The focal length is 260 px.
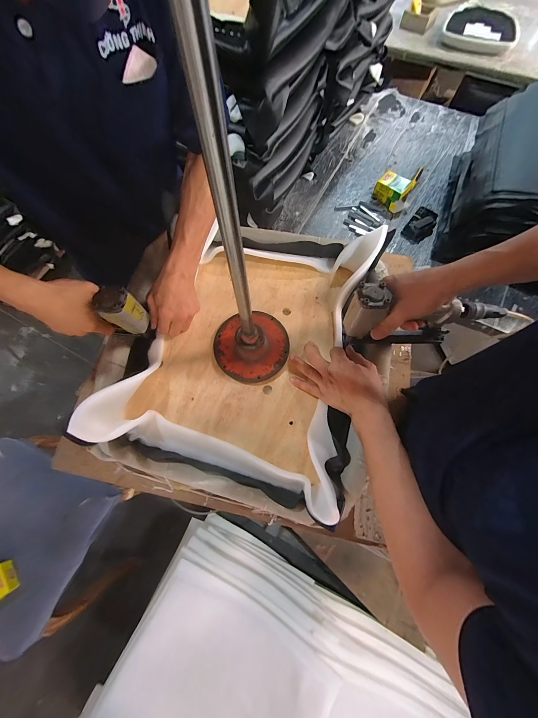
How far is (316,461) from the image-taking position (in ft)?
1.308

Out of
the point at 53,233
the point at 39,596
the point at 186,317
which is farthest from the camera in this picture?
the point at 39,596

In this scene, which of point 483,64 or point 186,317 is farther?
point 483,64

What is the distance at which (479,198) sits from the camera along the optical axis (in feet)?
2.617

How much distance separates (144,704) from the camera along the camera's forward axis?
0.781 m

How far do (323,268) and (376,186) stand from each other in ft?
2.436

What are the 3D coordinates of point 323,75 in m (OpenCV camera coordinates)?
(0.166, -0.866, 0.806)

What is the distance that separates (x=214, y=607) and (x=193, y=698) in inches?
8.36

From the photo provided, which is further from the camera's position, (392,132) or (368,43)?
(392,132)

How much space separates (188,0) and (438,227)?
1170 mm

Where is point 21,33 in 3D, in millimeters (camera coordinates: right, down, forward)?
(-254, -333, 270)

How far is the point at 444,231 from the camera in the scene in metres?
0.973

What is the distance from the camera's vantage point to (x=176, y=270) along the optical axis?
1.571 ft

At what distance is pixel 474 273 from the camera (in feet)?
1.114

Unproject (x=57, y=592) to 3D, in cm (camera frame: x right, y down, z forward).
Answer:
(-62.3, 68.7, 77.4)

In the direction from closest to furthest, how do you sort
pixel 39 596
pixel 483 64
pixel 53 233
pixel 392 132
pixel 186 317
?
1. pixel 186 317
2. pixel 53 233
3. pixel 39 596
4. pixel 392 132
5. pixel 483 64

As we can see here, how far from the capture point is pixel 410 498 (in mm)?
325

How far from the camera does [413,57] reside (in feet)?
5.331

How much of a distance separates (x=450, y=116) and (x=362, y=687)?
221.3 centimetres

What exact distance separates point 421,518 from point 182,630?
1.009 m

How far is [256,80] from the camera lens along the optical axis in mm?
592

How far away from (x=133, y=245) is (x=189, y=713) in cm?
132.4
